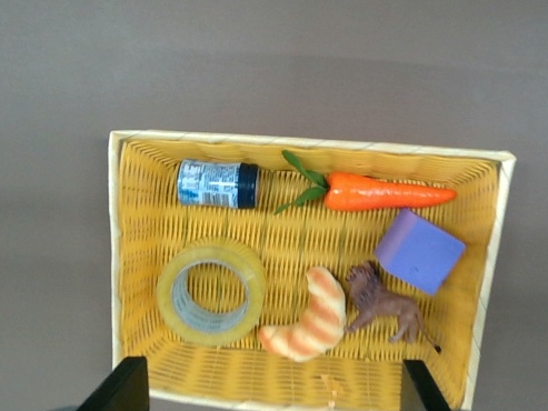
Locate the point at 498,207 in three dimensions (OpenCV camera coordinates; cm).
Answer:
(21.6, 0.2, 39.8)

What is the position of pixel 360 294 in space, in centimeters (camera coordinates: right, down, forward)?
(9.4, 9.7, 46.0)

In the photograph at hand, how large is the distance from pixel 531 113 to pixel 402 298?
244mm

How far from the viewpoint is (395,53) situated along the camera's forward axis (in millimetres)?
447

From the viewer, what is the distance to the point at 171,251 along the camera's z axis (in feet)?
1.65

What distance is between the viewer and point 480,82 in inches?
17.45

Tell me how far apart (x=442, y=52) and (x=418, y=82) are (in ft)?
0.13

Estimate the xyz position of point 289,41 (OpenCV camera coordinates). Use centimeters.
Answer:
(1.7, -17.3, 45.6)

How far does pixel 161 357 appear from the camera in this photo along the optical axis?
0.49m

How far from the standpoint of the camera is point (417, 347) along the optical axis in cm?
48.5

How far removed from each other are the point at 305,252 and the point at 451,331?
18.2cm

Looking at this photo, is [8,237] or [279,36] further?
[8,237]

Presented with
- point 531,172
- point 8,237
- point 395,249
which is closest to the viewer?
point 395,249

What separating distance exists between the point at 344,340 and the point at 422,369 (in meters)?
0.37

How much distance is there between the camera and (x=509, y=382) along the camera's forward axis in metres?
0.49

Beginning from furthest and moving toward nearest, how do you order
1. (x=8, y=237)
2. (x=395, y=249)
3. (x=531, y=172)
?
(x=8, y=237) > (x=531, y=172) > (x=395, y=249)

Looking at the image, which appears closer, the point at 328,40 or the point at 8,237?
the point at 328,40

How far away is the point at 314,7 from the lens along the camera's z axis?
1.470 ft

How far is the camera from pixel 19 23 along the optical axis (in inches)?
18.87

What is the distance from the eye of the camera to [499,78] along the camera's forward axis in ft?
1.45

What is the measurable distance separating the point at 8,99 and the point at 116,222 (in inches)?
7.77

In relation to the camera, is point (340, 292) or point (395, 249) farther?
point (340, 292)

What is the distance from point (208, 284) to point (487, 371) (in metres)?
0.35
